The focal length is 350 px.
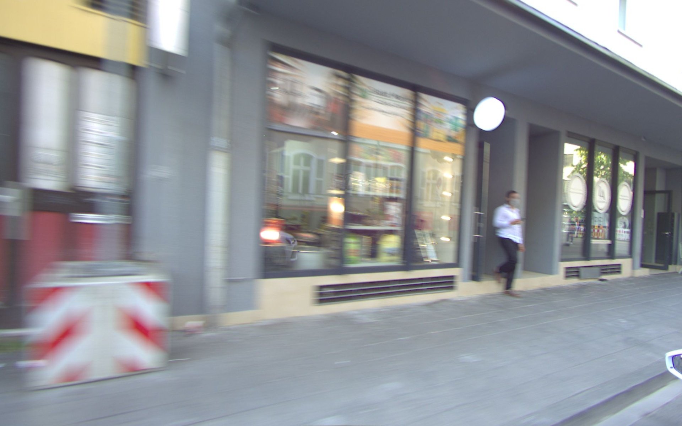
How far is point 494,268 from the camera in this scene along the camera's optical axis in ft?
20.7

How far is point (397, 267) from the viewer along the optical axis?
17.2ft

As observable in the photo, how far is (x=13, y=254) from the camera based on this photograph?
3.14m

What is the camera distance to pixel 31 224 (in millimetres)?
3230

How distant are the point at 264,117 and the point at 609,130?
8.61 m

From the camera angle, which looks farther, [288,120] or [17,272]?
[288,120]

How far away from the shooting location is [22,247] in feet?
10.5

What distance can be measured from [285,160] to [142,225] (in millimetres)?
10653

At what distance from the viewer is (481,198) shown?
20.8ft

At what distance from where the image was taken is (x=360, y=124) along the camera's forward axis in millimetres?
4846

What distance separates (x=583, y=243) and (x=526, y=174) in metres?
2.07

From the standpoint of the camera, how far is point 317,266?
195 inches

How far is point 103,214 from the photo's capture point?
9.53 ft

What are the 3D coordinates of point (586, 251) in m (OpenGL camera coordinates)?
(5.64, -0.79, -8.12)

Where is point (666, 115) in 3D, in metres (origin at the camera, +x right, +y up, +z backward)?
(6.78, 2.03, -7.35)

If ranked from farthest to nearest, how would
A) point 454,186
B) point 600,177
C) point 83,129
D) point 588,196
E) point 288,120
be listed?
point 600,177 > point 588,196 > point 454,186 > point 288,120 > point 83,129

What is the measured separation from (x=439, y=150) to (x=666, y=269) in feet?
32.2

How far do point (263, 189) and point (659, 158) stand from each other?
11450 mm

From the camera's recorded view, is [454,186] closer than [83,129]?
No

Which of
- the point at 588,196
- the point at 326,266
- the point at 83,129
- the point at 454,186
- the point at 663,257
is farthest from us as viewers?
the point at 663,257

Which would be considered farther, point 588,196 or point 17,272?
point 588,196

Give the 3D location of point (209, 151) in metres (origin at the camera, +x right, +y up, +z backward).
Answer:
(-1.44, 0.67, -3.76)

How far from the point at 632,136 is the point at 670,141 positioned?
1.46 meters
